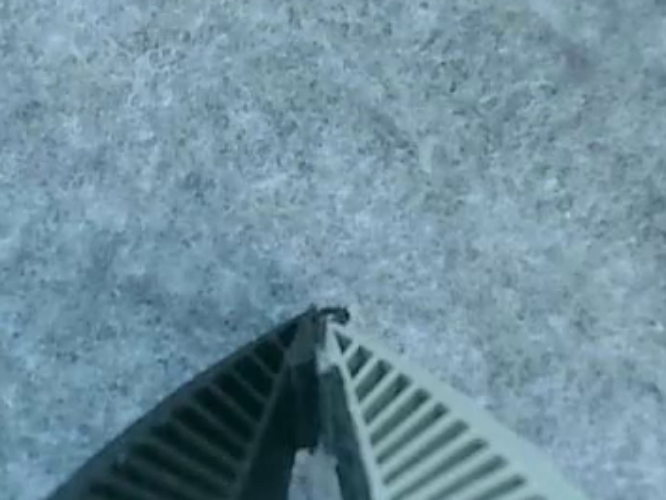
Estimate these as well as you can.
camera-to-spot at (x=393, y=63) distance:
13.5 centimeters.
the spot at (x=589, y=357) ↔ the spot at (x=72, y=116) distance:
8.9 centimeters.
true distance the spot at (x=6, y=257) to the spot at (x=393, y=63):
6.9 centimeters.
